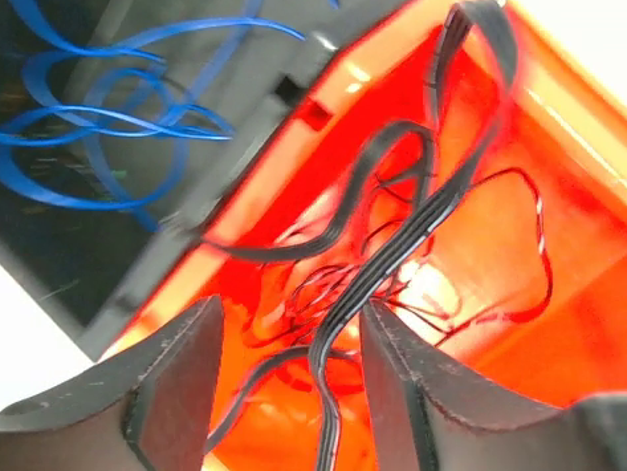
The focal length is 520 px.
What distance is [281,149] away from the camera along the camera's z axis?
14.0 cm

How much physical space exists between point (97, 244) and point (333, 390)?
0.119m

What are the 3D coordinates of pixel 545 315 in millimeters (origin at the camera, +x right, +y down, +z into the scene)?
(90, 31, 201)

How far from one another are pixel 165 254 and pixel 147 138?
9.9cm

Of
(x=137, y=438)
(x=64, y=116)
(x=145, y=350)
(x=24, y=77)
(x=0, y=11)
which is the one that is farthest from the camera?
(x=64, y=116)

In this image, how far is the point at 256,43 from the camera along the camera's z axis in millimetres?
213

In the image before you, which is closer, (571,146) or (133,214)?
(571,146)

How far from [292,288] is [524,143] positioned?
0.353ft

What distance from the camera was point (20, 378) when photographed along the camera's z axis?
1.039 ft

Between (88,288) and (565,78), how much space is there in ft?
0.571

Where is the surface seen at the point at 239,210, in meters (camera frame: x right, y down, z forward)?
(-0.021, -0.007, 0.149)

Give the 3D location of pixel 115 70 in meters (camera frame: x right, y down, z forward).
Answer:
(-0.089, -0.074, 0.234)

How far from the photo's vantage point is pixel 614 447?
33 mm

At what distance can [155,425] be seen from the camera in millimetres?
88

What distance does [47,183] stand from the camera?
220 millimetres

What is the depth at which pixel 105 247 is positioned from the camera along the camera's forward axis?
21.5 centimetres

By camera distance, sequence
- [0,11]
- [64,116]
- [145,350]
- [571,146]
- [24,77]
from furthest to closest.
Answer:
[64,116]
[24,77]
[0,11]
[571,146]
[145,350]

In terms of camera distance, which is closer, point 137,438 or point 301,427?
point 137,438

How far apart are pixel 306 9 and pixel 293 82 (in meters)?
0.086

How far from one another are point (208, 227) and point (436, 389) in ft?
0.302

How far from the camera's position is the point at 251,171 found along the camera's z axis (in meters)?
0.145

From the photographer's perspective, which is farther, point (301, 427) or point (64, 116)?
point (64, 116)

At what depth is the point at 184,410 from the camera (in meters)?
0.108
